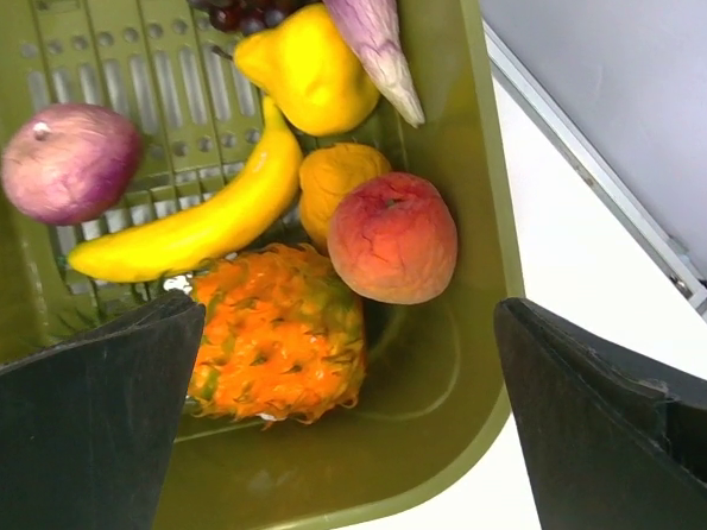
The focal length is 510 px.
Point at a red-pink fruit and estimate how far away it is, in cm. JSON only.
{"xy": [74, 150], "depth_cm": 26.3}
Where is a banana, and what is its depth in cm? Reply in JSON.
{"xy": [157, 250], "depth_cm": 29.1}
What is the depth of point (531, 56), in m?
0.414
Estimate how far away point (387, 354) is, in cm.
32.4
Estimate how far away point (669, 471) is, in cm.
6.8
